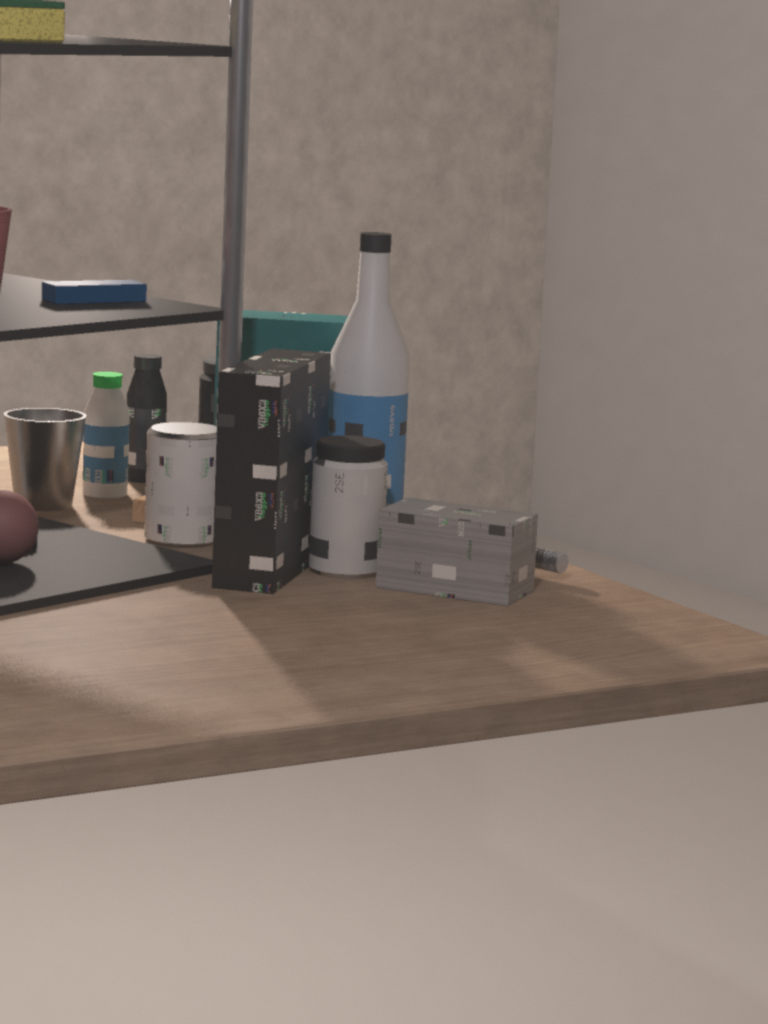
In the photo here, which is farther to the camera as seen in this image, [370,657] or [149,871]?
[149,871]

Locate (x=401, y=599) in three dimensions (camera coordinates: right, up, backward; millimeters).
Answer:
(16, -78, -2316)

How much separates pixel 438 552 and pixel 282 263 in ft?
12.06

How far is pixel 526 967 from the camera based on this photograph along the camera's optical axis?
11.978 ft

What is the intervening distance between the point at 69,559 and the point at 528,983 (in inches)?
56.96

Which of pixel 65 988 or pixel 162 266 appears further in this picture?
pixel 162 266

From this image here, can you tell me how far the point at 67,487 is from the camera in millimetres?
2625

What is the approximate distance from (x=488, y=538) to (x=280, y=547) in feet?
0.61

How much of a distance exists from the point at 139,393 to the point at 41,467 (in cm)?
20.1

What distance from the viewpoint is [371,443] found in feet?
7.81

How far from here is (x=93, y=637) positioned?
2.14 metres

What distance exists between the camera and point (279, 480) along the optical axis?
229.6 centimetres

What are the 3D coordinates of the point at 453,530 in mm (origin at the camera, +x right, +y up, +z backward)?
(62, -16, -2315)

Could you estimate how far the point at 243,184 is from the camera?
2.31 metres

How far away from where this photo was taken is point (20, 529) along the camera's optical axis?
2.31m

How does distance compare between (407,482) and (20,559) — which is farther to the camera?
(407,482)

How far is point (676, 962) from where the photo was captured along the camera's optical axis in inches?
145.49
